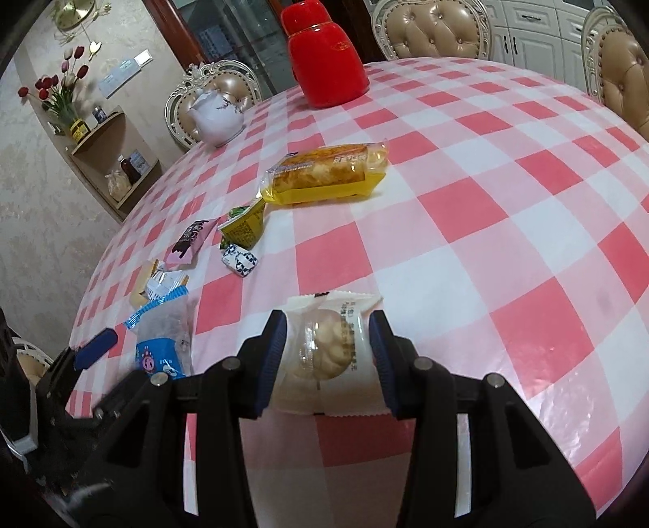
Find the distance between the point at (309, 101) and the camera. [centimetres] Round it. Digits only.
44
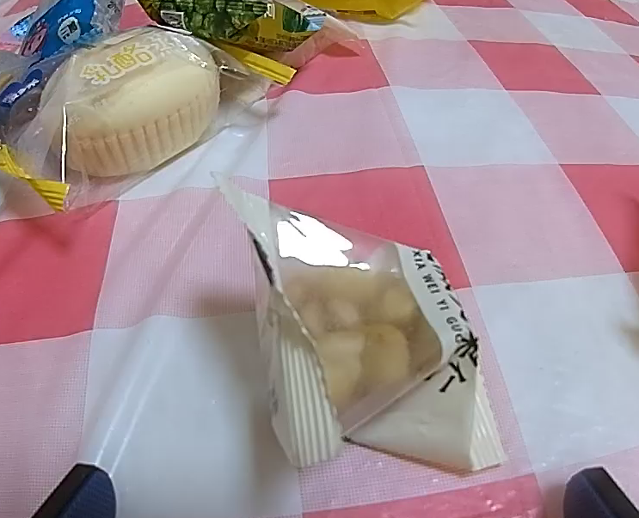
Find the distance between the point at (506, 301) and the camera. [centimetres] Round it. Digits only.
15
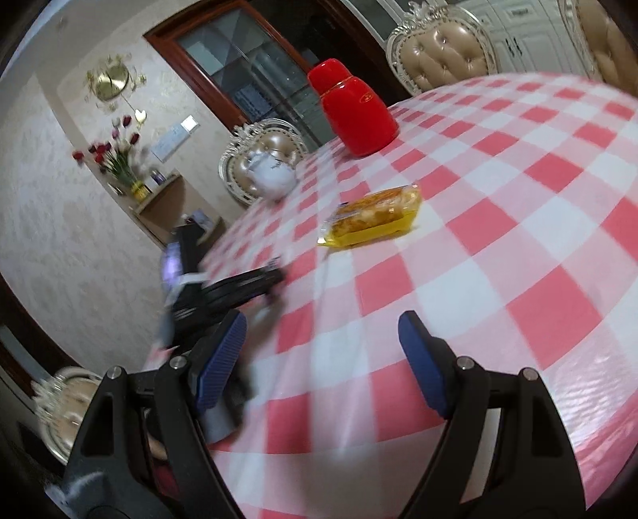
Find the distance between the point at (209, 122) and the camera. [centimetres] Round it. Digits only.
126
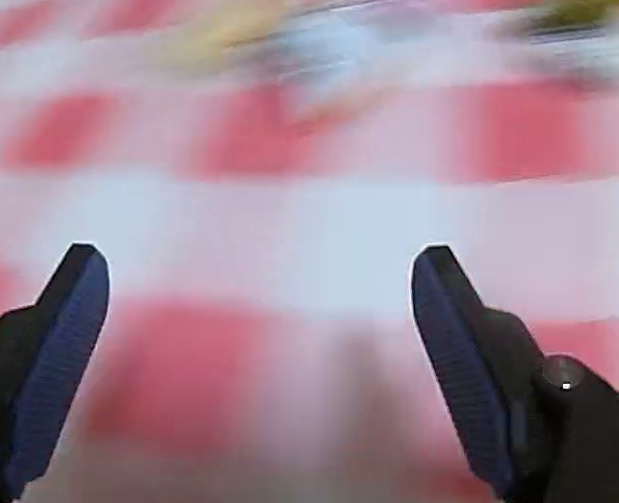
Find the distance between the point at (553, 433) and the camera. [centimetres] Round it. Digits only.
8
